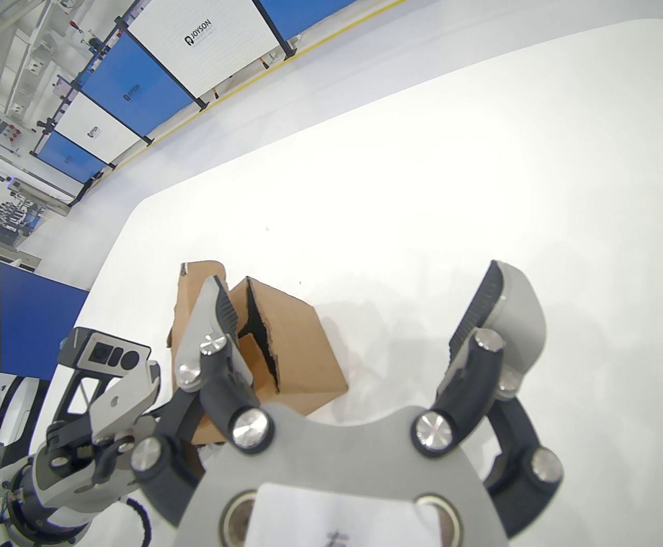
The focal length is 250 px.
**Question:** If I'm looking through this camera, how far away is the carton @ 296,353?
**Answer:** 15.6 cm

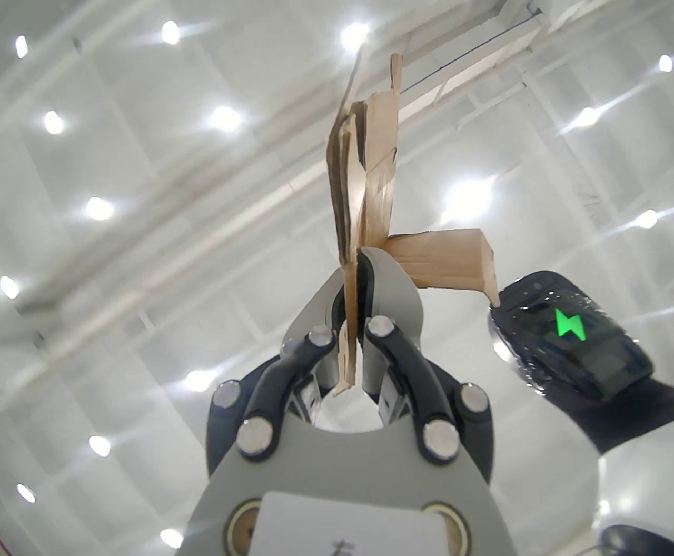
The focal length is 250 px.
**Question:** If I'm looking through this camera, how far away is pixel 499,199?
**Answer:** 389.4 cm

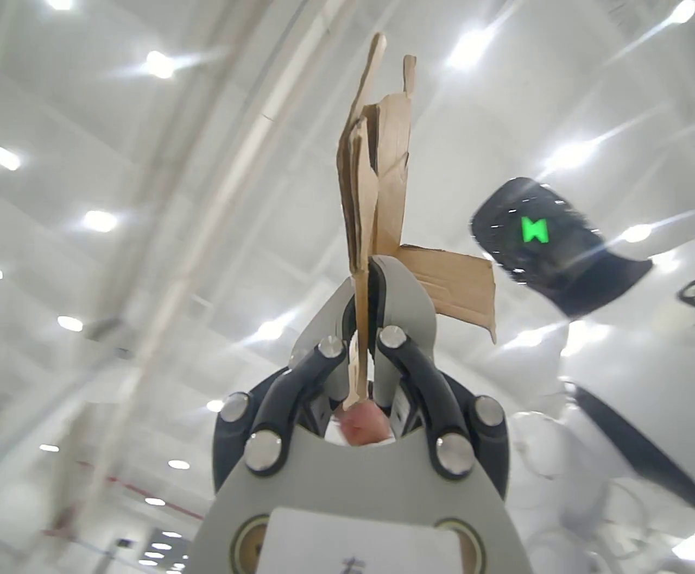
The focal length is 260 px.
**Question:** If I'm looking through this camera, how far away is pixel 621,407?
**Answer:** 26.4 cm

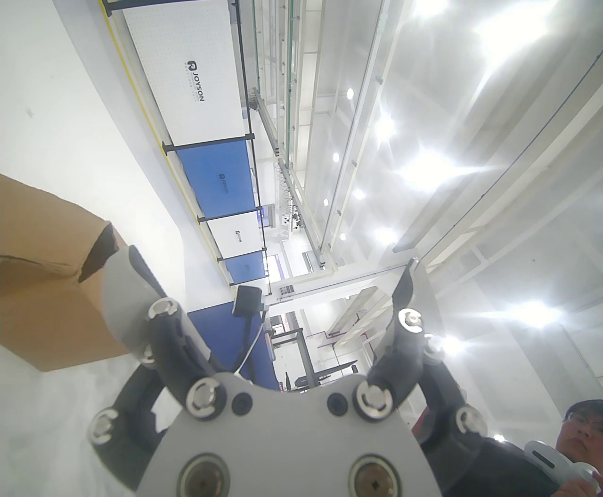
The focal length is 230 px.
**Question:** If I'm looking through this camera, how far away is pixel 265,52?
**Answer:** 514.3 cm

